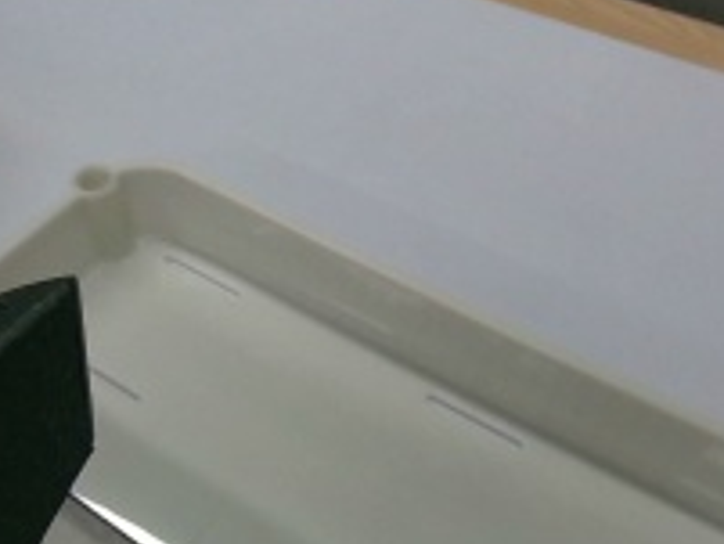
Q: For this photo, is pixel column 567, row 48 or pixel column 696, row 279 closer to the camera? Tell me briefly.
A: Should be pixel column 696, row 279.
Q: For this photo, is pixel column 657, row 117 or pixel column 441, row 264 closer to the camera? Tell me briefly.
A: Should be pixel column 441, row 264.
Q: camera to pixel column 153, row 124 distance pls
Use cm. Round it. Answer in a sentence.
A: The depth is 36 cm.
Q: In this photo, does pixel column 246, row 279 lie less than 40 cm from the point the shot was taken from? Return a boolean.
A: true
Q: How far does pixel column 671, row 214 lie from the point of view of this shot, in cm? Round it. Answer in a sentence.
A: I'd say 33 cm.
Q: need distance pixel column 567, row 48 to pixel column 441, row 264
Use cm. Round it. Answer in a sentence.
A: They're about 17 cm apart.
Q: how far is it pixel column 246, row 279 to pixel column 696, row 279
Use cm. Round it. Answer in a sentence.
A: I'd say 18 cm.
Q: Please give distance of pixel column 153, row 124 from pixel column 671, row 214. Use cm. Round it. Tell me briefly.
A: ~23 cm
